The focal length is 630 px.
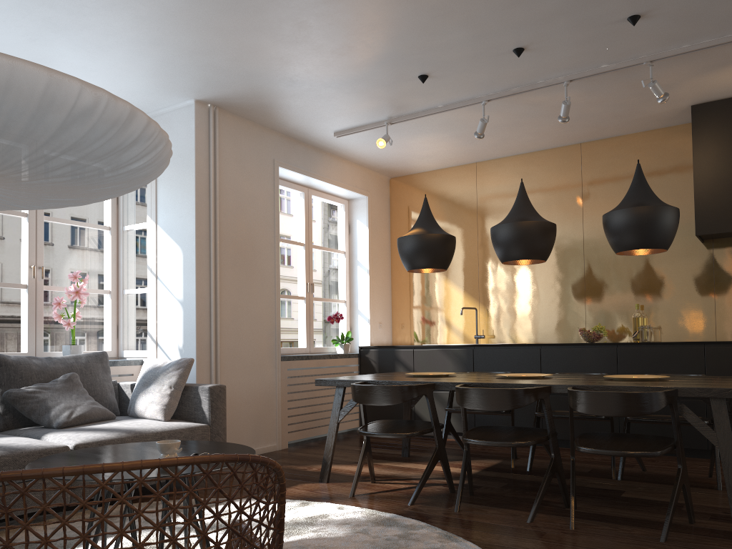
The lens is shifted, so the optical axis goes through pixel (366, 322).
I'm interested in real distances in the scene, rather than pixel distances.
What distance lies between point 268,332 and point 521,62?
2.88 m

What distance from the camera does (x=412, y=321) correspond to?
22.9ft

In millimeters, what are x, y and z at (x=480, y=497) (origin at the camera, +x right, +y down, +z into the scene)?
(668, 1025, 3683)

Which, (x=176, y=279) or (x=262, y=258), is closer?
(x=176, y=279)

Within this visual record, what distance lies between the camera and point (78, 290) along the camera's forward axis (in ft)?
15.5

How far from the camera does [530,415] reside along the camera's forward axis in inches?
217

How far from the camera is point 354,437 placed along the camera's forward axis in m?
6.18

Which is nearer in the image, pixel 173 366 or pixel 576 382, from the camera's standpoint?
pixel 576 382

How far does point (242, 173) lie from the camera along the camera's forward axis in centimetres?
523

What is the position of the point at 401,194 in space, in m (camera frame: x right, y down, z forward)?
(0.40, -1.43, 7.10)

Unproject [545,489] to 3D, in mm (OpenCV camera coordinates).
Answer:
(925, 864, 3265)

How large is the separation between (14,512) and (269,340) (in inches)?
104

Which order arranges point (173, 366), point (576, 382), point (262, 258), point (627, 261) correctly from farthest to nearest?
point (627, 261) → point (262, 258) → point (173, 366) → point (576, 382)

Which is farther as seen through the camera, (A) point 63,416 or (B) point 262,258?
(B) point 262,258

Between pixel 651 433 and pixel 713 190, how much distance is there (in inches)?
77.6

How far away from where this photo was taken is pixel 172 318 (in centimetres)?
491

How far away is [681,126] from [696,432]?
266 cm

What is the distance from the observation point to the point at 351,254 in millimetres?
6885

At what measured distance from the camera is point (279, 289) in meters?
5.53

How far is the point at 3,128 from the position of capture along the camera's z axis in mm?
1704

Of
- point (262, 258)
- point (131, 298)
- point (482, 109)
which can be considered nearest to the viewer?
point (482, 109)

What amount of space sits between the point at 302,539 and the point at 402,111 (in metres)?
3.56

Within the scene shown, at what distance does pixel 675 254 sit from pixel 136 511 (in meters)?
5.53
